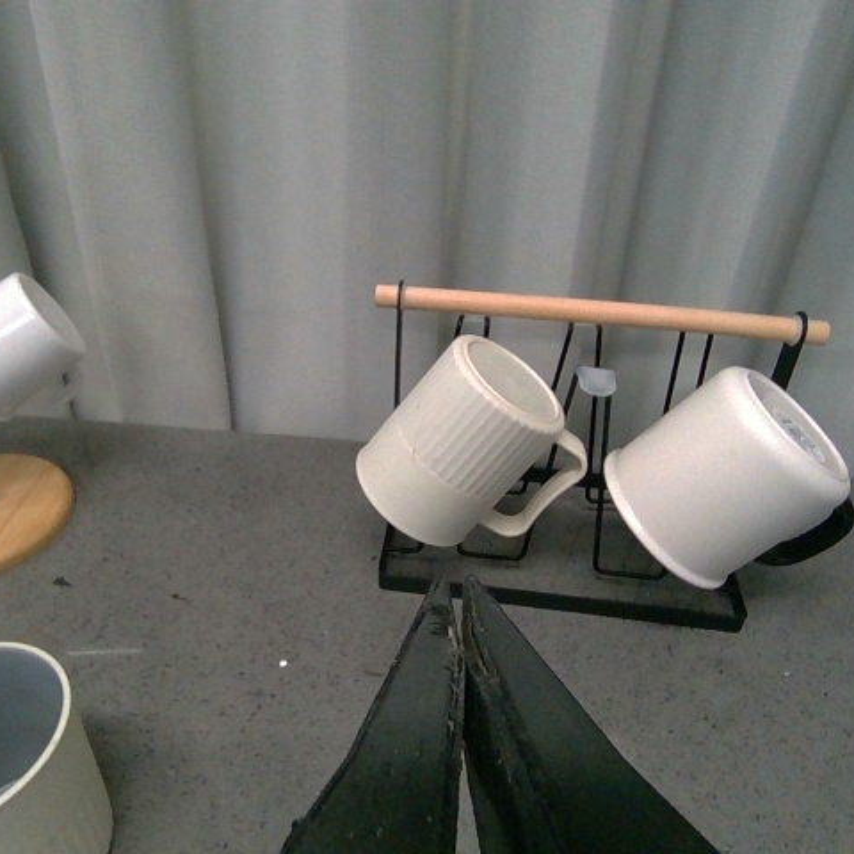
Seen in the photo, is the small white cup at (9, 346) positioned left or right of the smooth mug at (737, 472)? left
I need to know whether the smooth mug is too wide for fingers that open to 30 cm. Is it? No
